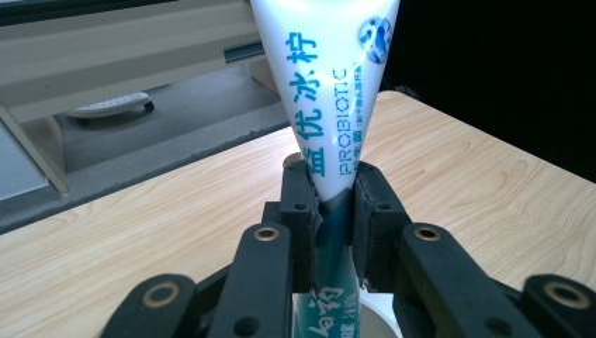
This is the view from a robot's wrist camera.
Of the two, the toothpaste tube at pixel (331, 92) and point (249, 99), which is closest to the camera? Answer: the toothpaste tube at pixel (331, 92)
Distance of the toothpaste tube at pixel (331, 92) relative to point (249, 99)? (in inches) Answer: 69.7 in
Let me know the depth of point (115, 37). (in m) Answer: 1.064 m
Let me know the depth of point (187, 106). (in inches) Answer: 68.2 in
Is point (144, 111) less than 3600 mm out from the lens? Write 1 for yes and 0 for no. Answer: 1
